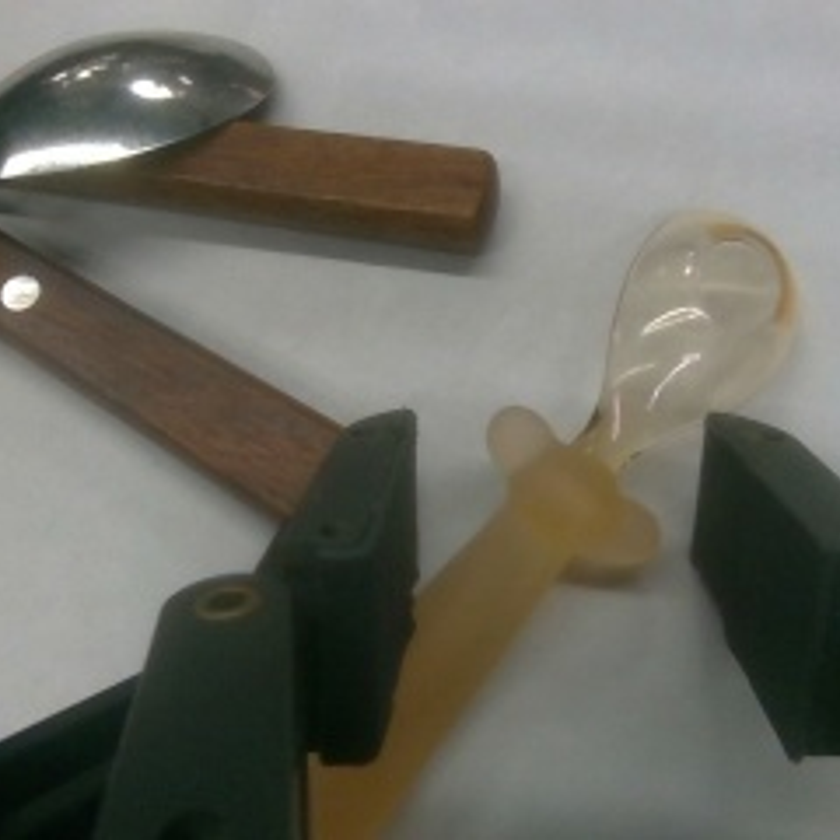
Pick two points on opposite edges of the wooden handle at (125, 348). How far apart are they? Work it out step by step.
Real span ≈ 1.3 cm
Endpoints: (97, 396), (145, 315)
Span in the image = √((145 - 97)² + (396 - 315)²) = 94 px
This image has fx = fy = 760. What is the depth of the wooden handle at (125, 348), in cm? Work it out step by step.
Depth = focal length · real span / span in the image = 760 · 1.3 / 94 = 10.5 cm
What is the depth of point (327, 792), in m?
0.08
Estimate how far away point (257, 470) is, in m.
0.10
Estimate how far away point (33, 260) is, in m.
0.11
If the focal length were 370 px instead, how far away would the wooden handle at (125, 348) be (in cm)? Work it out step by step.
Depth = focal length · real span / span in the image = 370 · 1.3 / 94 = 5.1 cm
